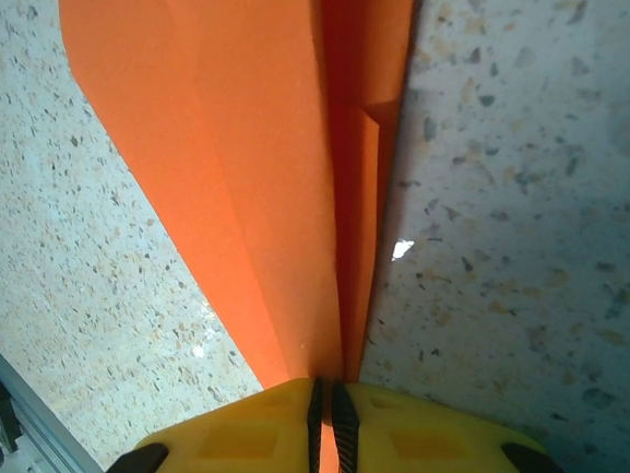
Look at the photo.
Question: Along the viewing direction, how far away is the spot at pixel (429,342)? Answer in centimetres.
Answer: Approx. 7.3 cm

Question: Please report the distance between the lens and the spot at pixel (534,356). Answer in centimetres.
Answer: Approx. 6.2 cm

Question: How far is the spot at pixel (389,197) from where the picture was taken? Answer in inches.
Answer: Approx. 2.7 in

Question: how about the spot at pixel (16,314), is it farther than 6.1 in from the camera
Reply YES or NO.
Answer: YES

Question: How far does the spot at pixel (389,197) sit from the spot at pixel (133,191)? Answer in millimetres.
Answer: Approx. 81 mm

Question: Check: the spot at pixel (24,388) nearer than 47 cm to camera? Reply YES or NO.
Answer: YES

